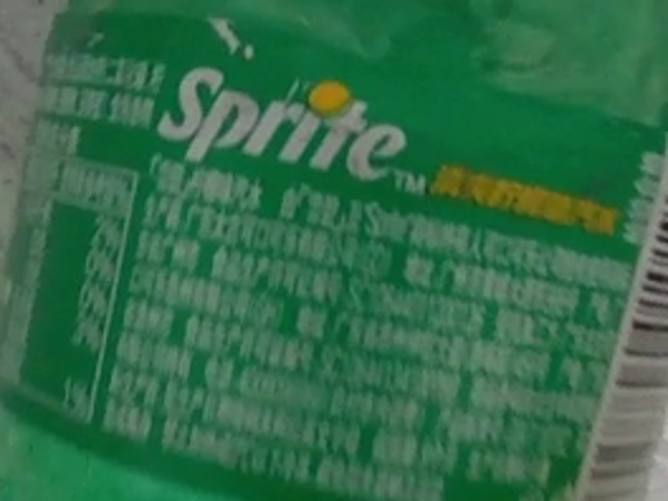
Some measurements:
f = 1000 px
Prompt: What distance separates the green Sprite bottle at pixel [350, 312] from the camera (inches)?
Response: Approximately 2.6in.

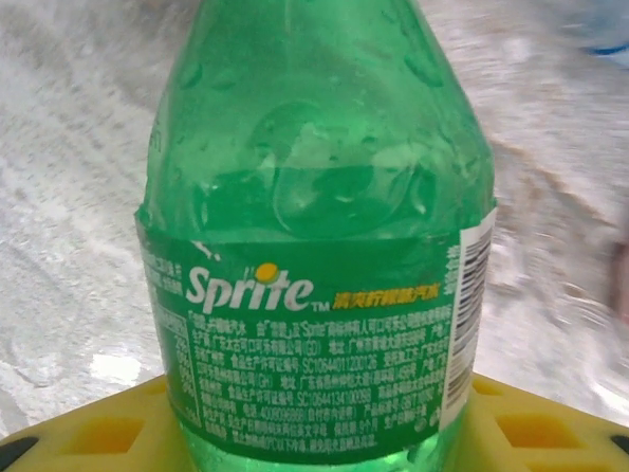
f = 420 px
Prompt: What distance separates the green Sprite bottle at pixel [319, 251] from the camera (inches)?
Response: Approximately 1.9in.

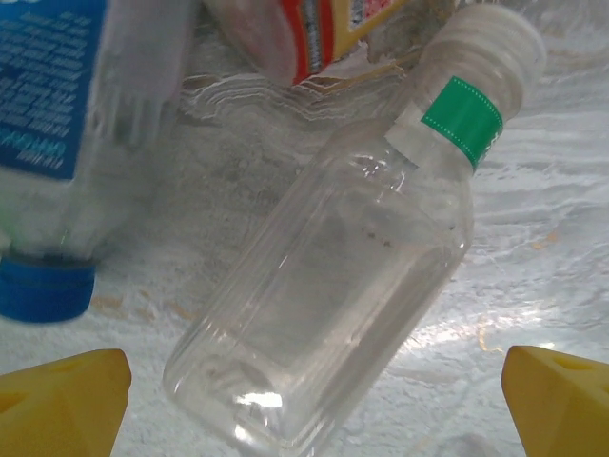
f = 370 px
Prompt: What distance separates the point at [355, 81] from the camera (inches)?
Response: Approximately 6.2in.

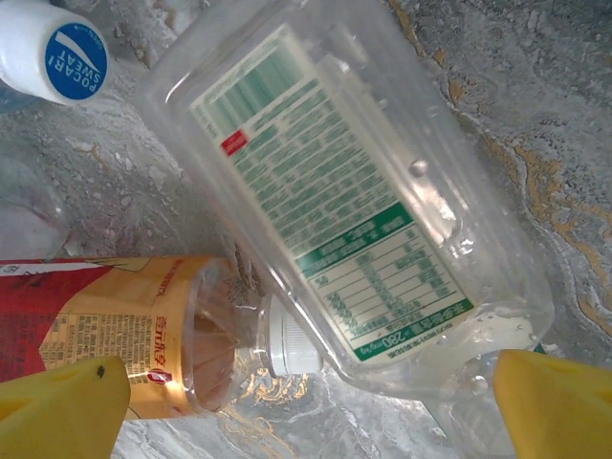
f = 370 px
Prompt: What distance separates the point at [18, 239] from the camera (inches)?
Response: Approximately 7.6in.

